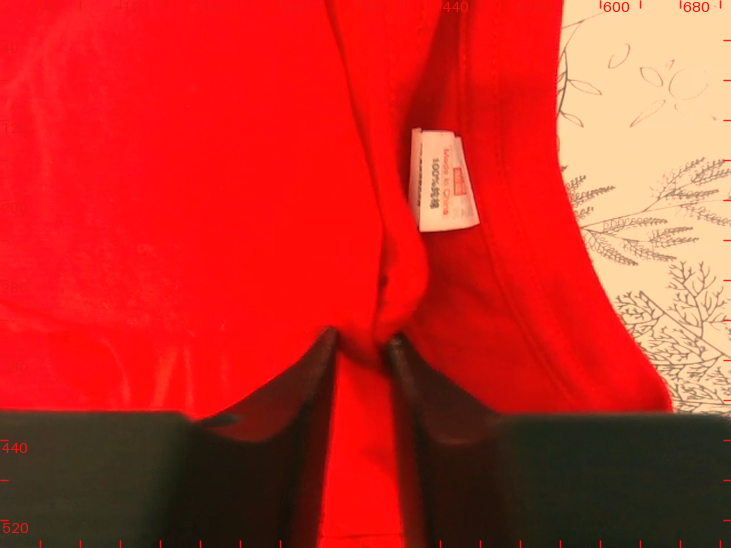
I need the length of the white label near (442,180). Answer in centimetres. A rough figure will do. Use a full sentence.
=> At its longest, the white label near (442,180) measures roughly 3 centimeters.
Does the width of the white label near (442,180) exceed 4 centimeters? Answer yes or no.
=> No.
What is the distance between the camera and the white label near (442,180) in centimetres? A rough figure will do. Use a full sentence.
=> From the look of it, the white label near (442,180) is 12 centimeters from the camera.
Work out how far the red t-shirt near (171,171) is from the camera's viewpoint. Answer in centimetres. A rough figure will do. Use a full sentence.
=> In camera coordinates, the red t-shirt near (171,171) has a depth of 14 centimeters.
